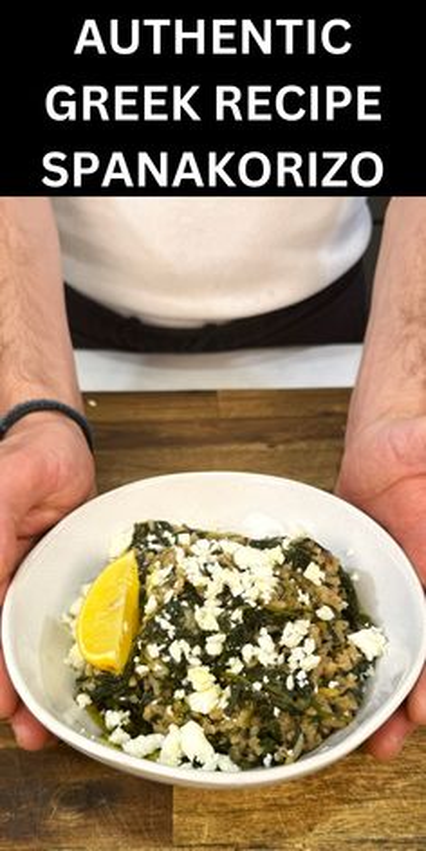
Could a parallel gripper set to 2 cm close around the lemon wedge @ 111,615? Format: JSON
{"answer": false}
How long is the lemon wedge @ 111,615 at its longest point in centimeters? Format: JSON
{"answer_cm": 6.4}
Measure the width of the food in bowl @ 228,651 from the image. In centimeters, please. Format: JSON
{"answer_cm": 15.8}
